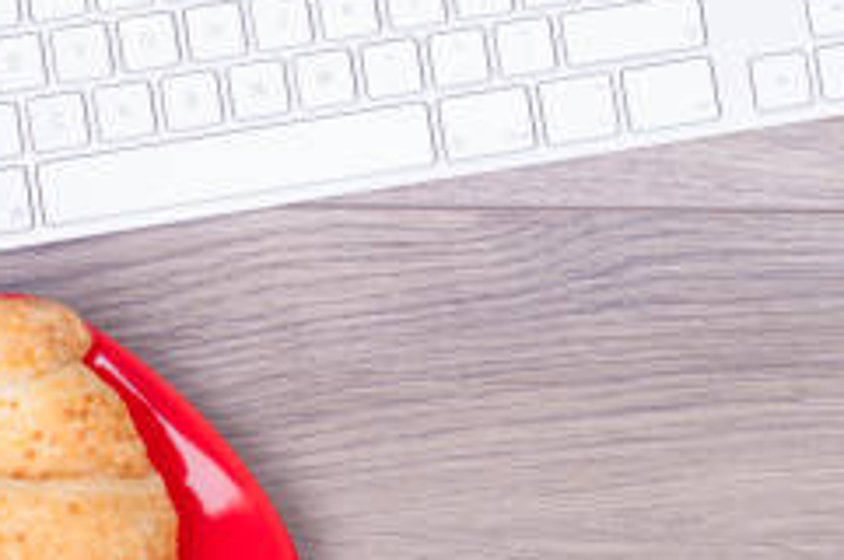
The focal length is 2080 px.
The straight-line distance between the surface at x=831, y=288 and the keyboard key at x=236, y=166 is 18 cm.
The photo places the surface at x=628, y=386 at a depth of 61 cm.
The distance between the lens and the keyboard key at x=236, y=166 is 59 cm.
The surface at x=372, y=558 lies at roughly 60 cm from the camera.
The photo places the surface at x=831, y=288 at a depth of 61 cm.
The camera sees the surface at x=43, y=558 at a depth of 54 cm.
